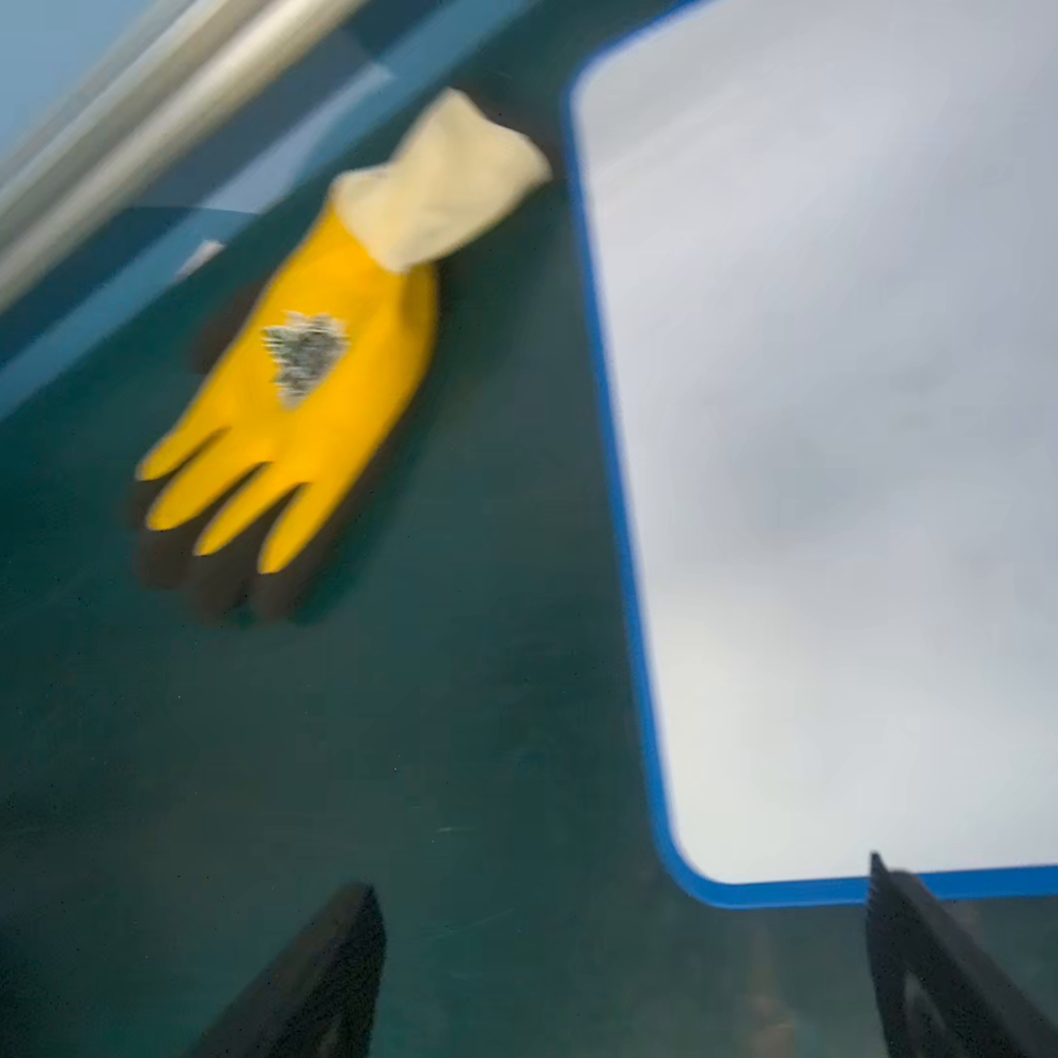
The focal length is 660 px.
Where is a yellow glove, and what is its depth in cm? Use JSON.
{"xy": [247, 477], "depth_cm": 28.7}
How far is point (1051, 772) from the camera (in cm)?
17.0
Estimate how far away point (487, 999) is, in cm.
21.9
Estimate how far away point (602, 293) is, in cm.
26.2
